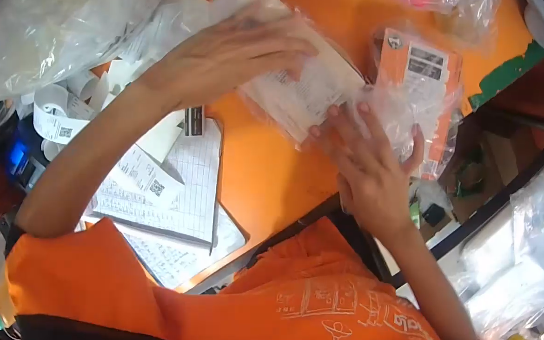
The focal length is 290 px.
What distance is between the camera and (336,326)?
20.9cm

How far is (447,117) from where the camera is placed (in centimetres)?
30.6

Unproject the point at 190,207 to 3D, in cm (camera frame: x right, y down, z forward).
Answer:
(-12.8, 5.7, 43.2)

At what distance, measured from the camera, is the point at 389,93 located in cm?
29.6

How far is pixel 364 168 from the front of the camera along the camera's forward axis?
0.301 meters

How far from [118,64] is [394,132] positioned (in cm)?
41.0

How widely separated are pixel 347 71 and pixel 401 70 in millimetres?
64

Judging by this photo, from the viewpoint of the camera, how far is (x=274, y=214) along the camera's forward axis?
428 mm

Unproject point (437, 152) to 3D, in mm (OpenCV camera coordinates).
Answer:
(207, -26, 317)

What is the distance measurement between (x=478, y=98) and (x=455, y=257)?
0.285 metres

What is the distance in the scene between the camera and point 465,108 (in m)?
0.358

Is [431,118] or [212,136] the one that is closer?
[431,118]

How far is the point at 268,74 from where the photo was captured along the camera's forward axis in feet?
1.041

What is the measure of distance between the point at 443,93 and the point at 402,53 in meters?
0.072

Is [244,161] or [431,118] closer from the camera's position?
[431,118]

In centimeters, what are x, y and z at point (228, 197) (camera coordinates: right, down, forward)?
(-6.7, 4.2, 43.8)

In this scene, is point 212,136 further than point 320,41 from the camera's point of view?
Yes

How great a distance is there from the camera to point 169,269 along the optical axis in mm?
473

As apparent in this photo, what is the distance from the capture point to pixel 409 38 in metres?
0.284

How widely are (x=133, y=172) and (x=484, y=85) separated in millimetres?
574

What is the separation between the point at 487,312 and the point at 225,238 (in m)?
0.573
